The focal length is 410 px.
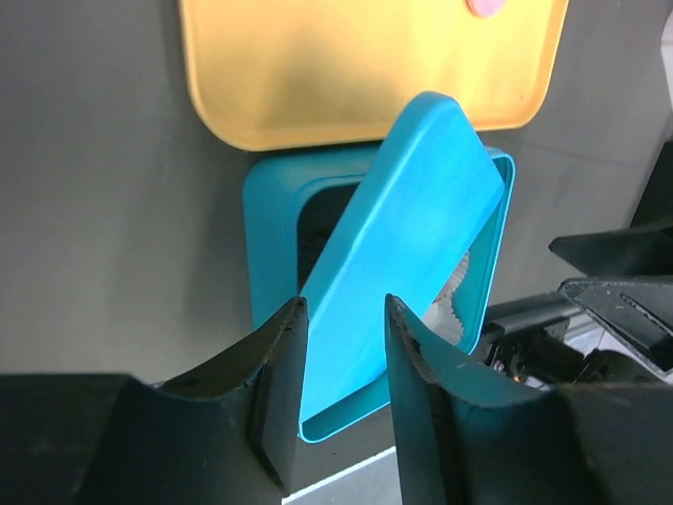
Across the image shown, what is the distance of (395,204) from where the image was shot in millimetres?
175

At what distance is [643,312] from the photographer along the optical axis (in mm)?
260

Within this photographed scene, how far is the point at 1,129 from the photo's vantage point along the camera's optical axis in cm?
16.5

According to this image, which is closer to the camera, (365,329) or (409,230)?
(409,230)

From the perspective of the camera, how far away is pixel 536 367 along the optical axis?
0.536 m

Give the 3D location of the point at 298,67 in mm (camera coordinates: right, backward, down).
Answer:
(-24, -227, -103)

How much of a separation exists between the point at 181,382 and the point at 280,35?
0.647ft

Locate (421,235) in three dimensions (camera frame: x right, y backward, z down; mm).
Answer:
(43, -226, -10)

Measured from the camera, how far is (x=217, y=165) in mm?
224

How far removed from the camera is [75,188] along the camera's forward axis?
0.618 feet

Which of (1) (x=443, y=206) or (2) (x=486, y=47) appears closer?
(1) (x=443, y=206)

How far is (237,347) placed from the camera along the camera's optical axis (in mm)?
97

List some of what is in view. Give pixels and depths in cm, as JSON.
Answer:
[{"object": "lid", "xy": [409, 233], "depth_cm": 20.9}]

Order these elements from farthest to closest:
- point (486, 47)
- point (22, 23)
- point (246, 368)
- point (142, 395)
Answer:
point (486, 47) → point (22, 23) → point (246, 368) → point (142, 395)

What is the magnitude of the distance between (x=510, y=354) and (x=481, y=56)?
1.234ft

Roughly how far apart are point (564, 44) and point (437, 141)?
29.1cm

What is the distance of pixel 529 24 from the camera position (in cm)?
32.6

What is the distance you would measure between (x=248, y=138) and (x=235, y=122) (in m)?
0.011
